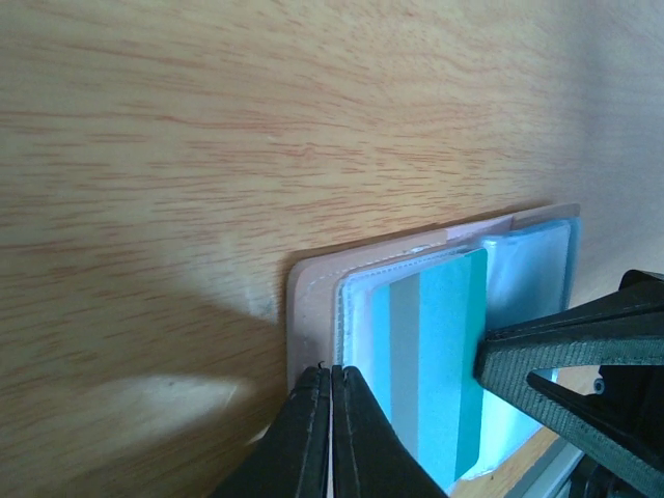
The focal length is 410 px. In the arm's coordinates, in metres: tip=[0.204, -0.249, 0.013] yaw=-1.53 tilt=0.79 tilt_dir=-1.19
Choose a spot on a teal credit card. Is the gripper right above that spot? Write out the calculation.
Teal credit card: at (427, 315)
Spot straight below the gripper: (322, 384)
Error right in the image ≈ 0.037 m
Error up in the image ≈ 0.008 m
Image right, in the arm's axes = (cos(yaw), sin(yaw)) = (cos(-1.53), sin(-1.53)) = (0.041, -0.999)
Image up, in the arm's axes = (-sin(yaw), cos(yaw)) = (0.999, 0.041)
Move = error right × image right + error up × image up = 0.037 × (0.041, -0.999) + 0.008 × (0.999, 0.041) = (0.010, -0.037) m
Goal = tip + move = (0.204, -0.249) + (0.010, -0.037) = (0.214, -0.286) m
Length of the move = √(0.010² + (-0.037)²) = 0.038 m
Lined up (within 0.02 m)? 0.038 ≥ 0.02, so no
